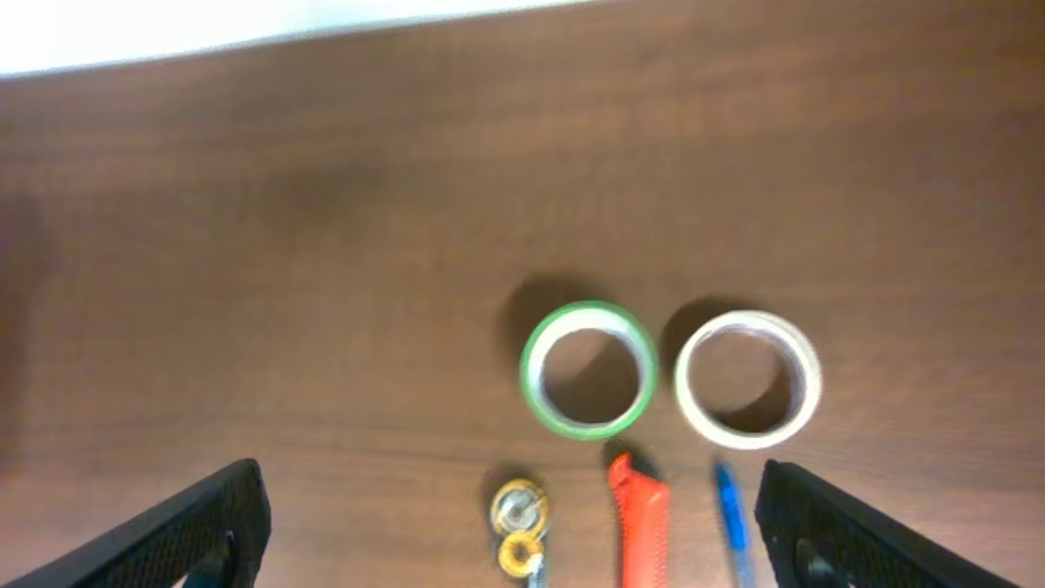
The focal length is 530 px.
With only rightward moves allowed in the camera's view, which of the green tape roll @ x=593, y=316 or the white tape roll @ x=763, y=325 should be moved to close the gap between them? The green tape roll.
If the white tape roll @ x=763, y=325 and the green tape roll @ x=593, y=316 swapped places, which one would move rightward in the picture, the white tape roll @ x=763, y=325 or the green tape roll @ x=593, y=316? The green tape roll.
